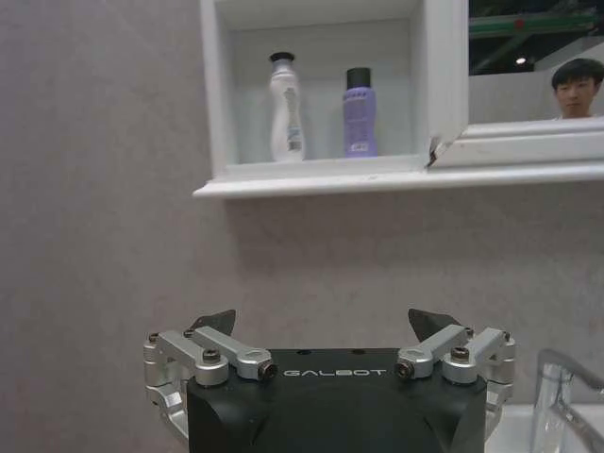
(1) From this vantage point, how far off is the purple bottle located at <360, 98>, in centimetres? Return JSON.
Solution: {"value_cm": 47.7}
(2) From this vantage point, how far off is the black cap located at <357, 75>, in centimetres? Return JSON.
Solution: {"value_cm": 47.8}
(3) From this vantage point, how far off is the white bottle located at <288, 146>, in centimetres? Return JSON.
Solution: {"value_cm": 48.9}
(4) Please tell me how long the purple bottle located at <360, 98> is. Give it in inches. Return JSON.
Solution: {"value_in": 4.4}
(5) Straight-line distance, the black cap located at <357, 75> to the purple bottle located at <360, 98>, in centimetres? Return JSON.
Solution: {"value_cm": 3.0}
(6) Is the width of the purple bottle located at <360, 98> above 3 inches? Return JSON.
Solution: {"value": false}
